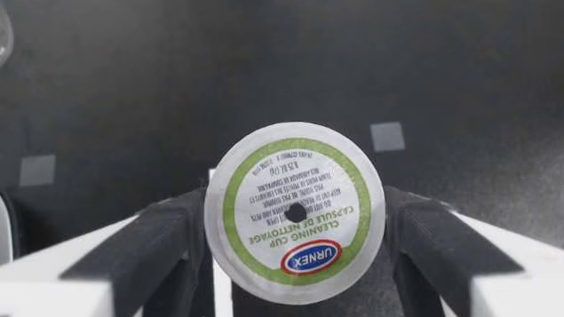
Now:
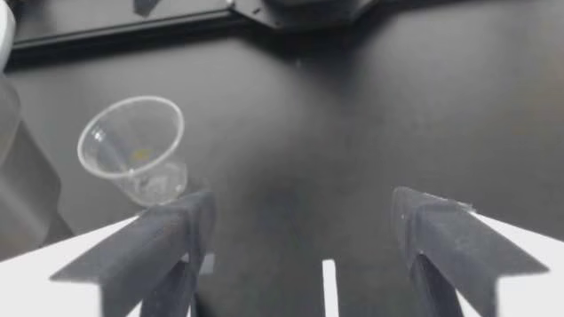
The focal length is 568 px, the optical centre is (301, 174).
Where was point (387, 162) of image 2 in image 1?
[306, 37]
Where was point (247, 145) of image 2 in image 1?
[110, 3]
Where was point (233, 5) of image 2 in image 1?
out of view
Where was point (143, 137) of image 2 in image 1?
out of view
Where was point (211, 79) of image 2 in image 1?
out of view
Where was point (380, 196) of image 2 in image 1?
[295, 86]
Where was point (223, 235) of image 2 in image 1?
[77, 138]
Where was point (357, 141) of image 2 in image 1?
[266, 4]
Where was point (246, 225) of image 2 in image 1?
[109, 123]
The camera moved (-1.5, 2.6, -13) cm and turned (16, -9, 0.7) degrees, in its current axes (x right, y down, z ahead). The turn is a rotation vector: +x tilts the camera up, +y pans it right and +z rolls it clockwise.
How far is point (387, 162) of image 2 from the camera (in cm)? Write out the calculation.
In image 1: (306, 37)
Lens distortion: small
Without the rotation = (306, 37) rotated by (-16, 9, -0.7) degrees = (395, 197)
Shift in y = 197 − 162 = 35 px
Pixels from centre = 197 − 174 = 23 px
Depth = (focal length × move down − pixels from centre × move ahead) ÷ shift = (568 × 2.6 − 23 × (-13)) ÷ 35 = (1476.8 − (-299)) ÷ 35 = 1775.8 ÷ 35 = 50.7 cm
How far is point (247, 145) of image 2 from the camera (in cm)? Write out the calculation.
In image 1: (110, 3)
Lens distortion: small
Without the rotation = (110, 3) rotated by (-16, 9, -0.7) degrees = (210, 172)
Shift in x = 210 − 247 = -37 px
Pixels from centre = 210 − 301 = -91 px
Depth = (focal length × move right − pixels from centre × move ahead) ÷ shift = (568 × (-1.5) − (-91) × (-13)) ÷ (-37) = (-852 − 1183) ÷ (-37) = -2035 ÷ (-37) = 55.0 cm
